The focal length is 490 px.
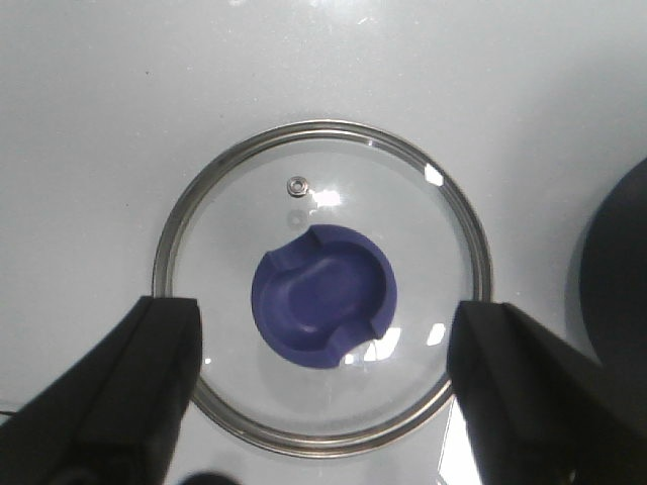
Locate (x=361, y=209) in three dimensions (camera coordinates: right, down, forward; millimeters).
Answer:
(20, -6, 265)

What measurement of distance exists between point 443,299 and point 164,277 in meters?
0.147

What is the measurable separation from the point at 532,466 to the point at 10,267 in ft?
0.887

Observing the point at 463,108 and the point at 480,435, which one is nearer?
the point at 480,435

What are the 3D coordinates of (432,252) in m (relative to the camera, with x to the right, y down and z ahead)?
(0.057, 0.017, 0.264)

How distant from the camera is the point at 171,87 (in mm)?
266

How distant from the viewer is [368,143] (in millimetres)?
265

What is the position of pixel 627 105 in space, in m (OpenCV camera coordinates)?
(0.163, -0.062, 0.269)

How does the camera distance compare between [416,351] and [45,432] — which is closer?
[45,432]

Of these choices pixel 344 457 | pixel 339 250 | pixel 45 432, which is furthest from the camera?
pixel 344 457

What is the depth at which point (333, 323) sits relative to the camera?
0.703 ft

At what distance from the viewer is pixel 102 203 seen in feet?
0.864

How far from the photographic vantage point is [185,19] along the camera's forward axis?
0.267 m

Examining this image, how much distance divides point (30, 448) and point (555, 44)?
0.288 m

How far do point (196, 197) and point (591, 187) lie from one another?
21.0 cm

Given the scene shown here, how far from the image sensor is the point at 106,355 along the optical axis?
0.087 m

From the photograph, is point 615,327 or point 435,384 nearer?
point 615,327

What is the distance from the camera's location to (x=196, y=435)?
0.848ft

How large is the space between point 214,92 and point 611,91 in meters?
0.213

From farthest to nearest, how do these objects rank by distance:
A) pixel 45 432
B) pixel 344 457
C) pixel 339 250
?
pixel 344 457 > pixel 339 250 > pixel 45 432

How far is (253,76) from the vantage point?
0.267 metres

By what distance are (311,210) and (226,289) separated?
0.201 ft

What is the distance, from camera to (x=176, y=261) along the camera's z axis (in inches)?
10.32
